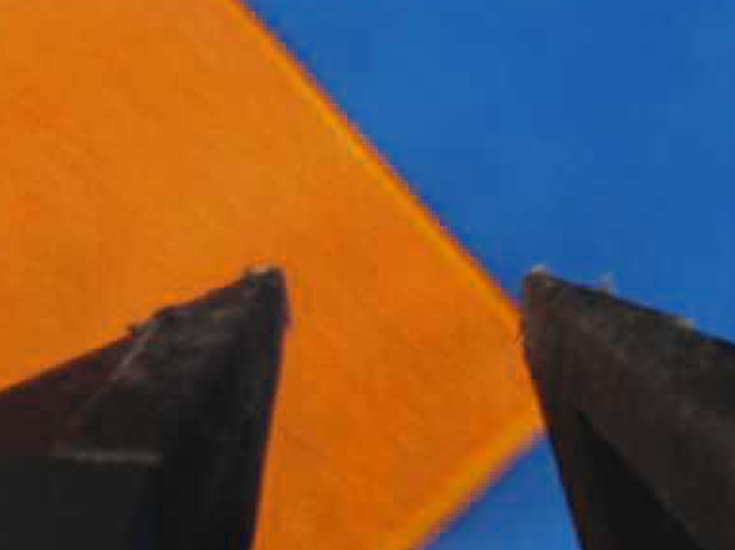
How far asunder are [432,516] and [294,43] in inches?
4.90

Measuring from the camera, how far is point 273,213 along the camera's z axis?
292 millimetres

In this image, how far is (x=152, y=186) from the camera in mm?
295

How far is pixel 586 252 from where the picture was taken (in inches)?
11.28

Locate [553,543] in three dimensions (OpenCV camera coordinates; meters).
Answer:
(0.038, 0.056, 0.261)

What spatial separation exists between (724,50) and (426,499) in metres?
0.134

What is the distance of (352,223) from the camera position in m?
0.291

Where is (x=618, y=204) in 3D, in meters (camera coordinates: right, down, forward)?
(0.058, -0.017, 0.291)

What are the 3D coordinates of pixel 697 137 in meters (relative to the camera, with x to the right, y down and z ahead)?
(0.078, -0.033, 0.298)

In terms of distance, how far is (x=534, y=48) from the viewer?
311 millimetres

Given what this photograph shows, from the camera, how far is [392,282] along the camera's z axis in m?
0.285

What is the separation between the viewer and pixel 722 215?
28.9 cm

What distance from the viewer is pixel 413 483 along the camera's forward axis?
267 millimetres

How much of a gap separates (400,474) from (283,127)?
0.294 ft

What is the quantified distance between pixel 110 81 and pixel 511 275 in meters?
0.110

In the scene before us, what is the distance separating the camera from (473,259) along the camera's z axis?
0.941 feet
